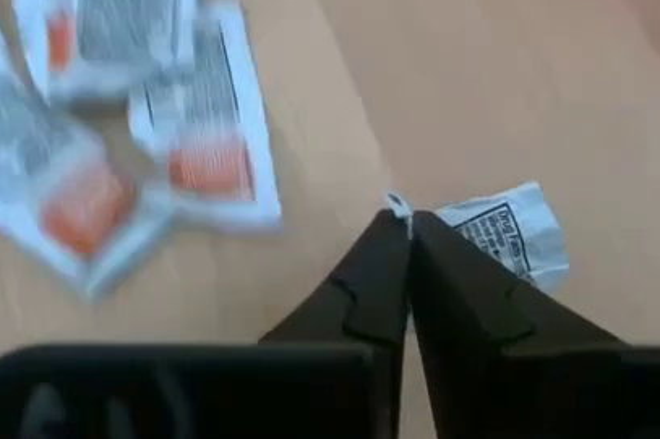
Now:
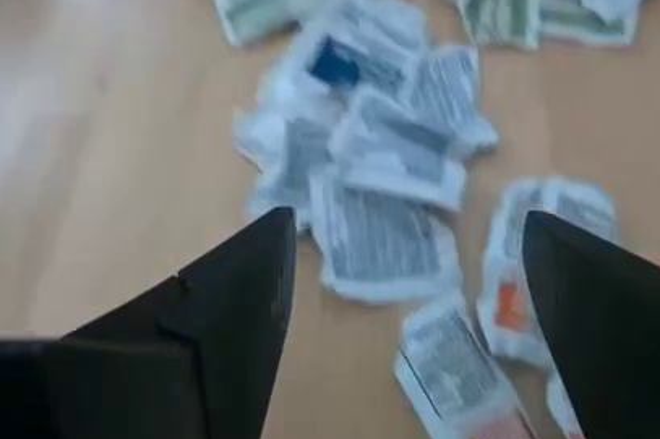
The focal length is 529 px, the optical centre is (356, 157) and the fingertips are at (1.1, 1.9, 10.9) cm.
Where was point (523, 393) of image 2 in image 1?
[105, 135]
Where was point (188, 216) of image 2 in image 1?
out of view
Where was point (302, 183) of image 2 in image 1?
out of view
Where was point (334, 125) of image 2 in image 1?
out of view
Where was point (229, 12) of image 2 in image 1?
out of view
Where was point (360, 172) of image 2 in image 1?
out of view
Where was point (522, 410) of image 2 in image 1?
[108, 154]
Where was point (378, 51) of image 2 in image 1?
out of view
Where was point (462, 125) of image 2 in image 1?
out of view
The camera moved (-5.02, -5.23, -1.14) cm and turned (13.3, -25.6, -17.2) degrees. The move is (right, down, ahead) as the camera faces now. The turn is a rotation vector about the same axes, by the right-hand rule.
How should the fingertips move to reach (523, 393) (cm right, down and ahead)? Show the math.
Same point in image 1: (105, 135)
Lens distortion: small
Without the rotation = (105, 135) rotated by (-13.3, 25.6, 17.2) degrees = (353, 222)
Shift in y = 222 − 393 = -171 px
Pixels from centre = 222 − 157 = 65 px
Depth = (focal length × move down − pixels from centre × move ahead) / shift = (529 × (-5.23) − 65 × (-1.14)) / (-171) = (-2766.67 − (-74.1)) / (-171) = -2692.57 / (-171) = 15.7 cm
Right of the camera = (x − centre x) × depth / focal length = (523 − 356) × 15.7 / 529 = 5.0 cm
Down from the camera = (y − centre y) × depth / focal length = (393 − 157) × 15.7 / 529 = 7.0 cm
Offset = (right, down, depth) − fingertips = (5.0, 7.0, 15.7) − (1.1, 1.9, 10.9) = (3.9, 5.1, 4.8) cm
Would closing now pinch that exact spot? no
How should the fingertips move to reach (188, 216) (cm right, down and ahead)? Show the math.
Same point in image 1: out of view, so can't triangulate
Depth by eye ≈ 21.3 cm
Right of the camera = (x − centre x) × depth / focal length = (188 − 356) × 21.3 / 529 = -6.8 cm
Down from the camera = (y − centre y) × depth / focal length = (216 − 157) × 21.3 / 529 = 2.4 cm
Offset = (right, down, depth) − fingertips = (-6.8, 2.4, 21.3) − (1.1, 1.9, 10.9) = (-7.9, 0.5, 10.4) cm
Would closing now pinch that exact spot? no
